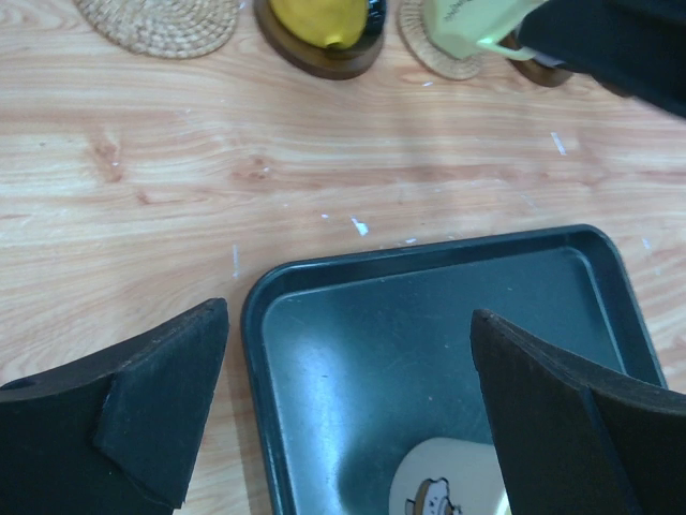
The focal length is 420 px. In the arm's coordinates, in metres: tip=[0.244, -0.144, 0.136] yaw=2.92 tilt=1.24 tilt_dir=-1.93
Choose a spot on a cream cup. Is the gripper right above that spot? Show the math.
Cream cup: at (450, 484)
Spot straight below the gripper: (272, 352)
Offset right in the image ≈ 0.088 m
Offset up in the image ≈ -0.067 m
Image right, in the arm's axes = (cos(yaw), sin(yaw)) = (cos(2.92), sin(2.92)) = (-0.976, 0.220)
Image up, in the arm's axes = (-sin(yaw), cos(yaw)) = (-0.220, -0.976)
Move = offset right × image right + offset up × image up = 0.088 × (-0.976, 0.220) + (-0.067) × (-0.220, -0.976) = (-0.071, 0.085) m
Target = tip + move = (0.244, -0.144) + (-0.071, 0.085) = (0.173, -0.059) m
Distance to move = √((-0.071)² + 0.085²) = 0.111 m
Lined up (within 0.02 m)? 0.111 ≥ 0.02, so no
